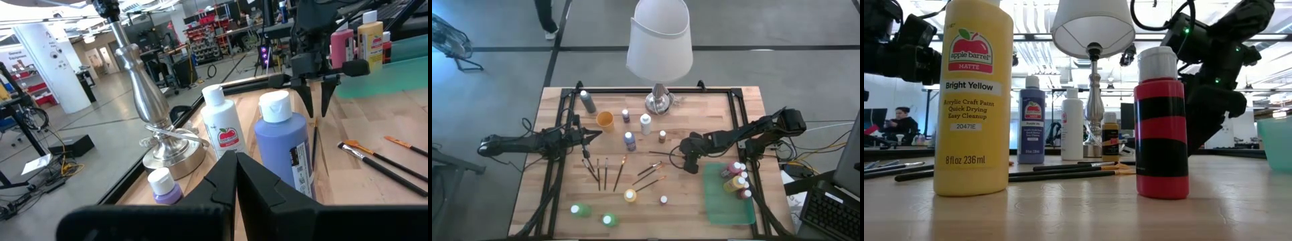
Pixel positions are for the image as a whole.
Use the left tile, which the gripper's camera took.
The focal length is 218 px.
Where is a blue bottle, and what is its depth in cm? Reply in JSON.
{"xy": [284, 143], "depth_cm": 20.7}
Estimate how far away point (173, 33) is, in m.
4.350
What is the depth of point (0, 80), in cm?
233.9
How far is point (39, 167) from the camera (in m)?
2.377
